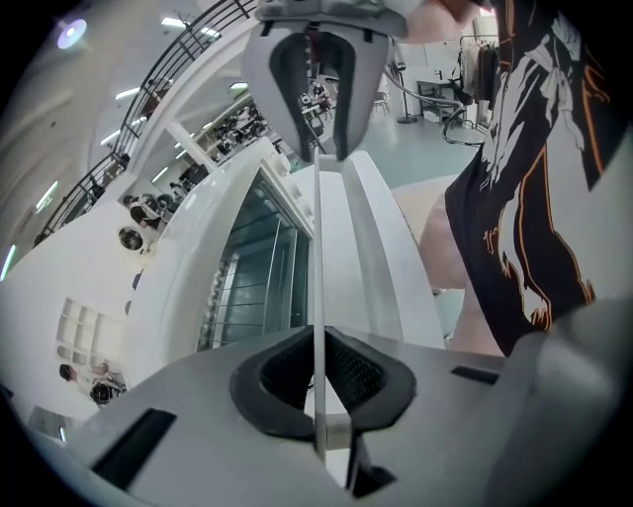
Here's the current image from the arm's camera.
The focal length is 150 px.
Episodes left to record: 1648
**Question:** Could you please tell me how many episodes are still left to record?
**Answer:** 1648 episodes

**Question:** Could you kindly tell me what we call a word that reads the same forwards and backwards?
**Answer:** A palindrome

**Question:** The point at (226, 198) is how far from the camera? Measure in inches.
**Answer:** 5.6

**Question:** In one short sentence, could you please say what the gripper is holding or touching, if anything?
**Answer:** The gripper's jaws are around a thin, pale upright edge or strip.

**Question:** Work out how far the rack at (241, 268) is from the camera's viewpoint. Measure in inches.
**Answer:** 14.4

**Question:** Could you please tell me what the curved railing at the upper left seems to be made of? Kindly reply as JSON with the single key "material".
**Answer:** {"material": "metal"}

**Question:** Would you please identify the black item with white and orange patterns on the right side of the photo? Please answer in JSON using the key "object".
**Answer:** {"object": "patterned garment worn by a person"}

